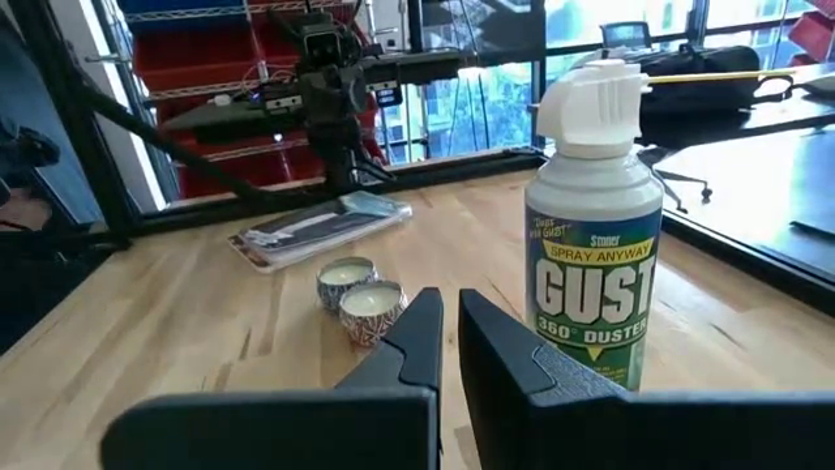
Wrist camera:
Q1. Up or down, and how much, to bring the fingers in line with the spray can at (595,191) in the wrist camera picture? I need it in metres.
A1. 0.008 meters up

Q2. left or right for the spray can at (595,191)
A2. right

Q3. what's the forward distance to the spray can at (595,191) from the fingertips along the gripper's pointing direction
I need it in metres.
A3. approximately 0.089 meters

